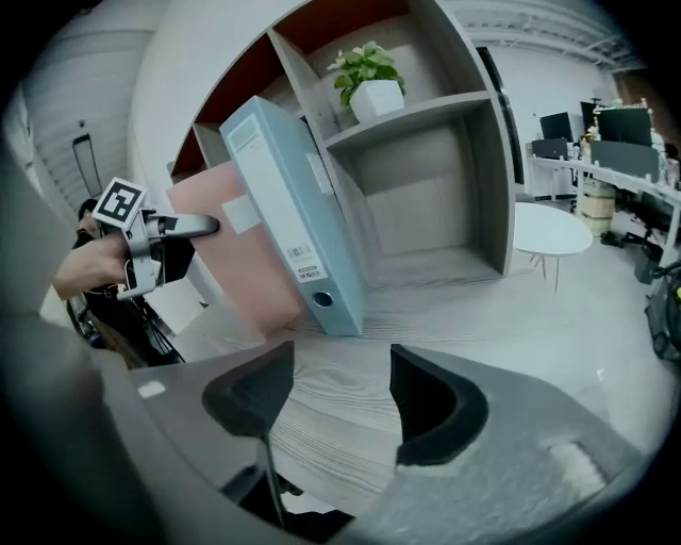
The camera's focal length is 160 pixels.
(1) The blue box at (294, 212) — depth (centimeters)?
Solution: About 15.6 cm.
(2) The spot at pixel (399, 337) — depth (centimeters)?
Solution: About 20.5 cm.
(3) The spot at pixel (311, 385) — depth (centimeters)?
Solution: About 18.2 cm.
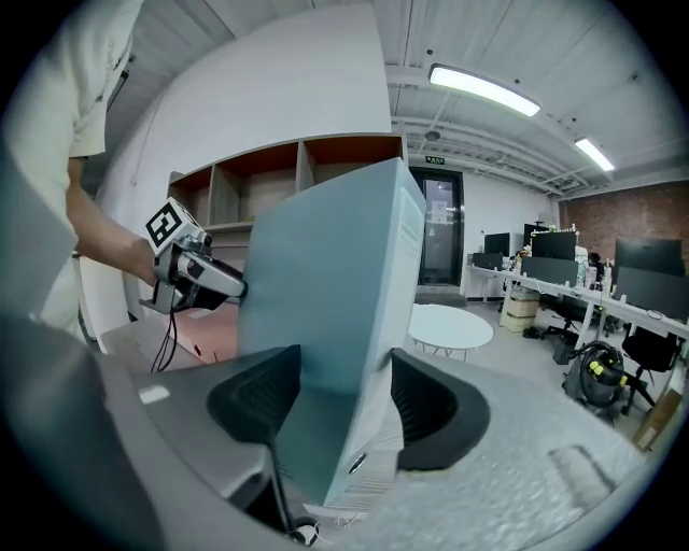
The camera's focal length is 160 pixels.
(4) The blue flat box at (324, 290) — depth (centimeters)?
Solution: About 9.8 cm.
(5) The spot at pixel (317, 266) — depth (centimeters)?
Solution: About 10.2 cm.
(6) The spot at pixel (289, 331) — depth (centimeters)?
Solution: About 10.9 cm.
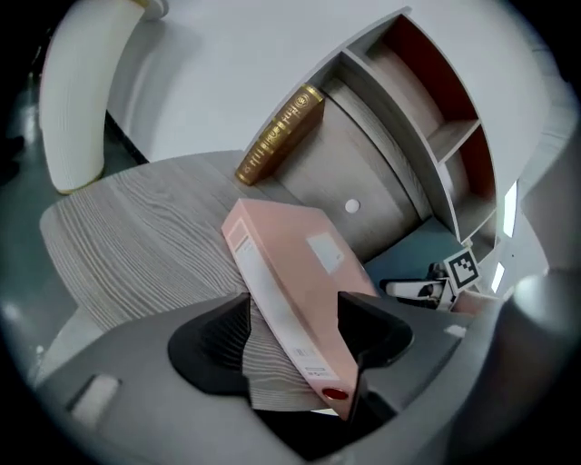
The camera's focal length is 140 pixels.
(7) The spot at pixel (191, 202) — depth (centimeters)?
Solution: About 15.7 cm.
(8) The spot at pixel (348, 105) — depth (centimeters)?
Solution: About 27.1 cm.
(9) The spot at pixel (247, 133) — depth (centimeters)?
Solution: About 35.7 cm.
